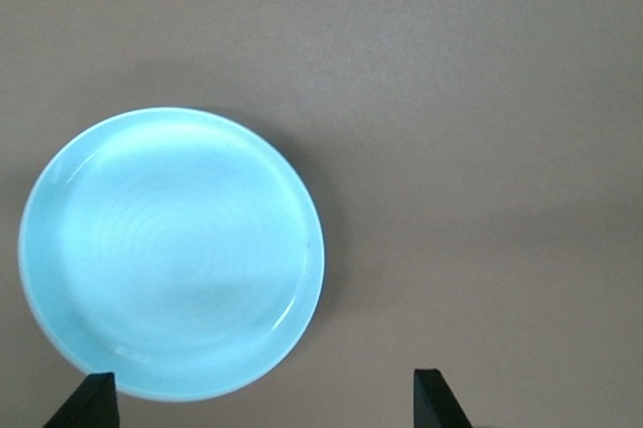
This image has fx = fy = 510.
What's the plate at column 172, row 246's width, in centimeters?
The plate at column 172, row 246: about 19.0 centimeters.
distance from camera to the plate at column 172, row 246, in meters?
I'd say 0.324 meters.
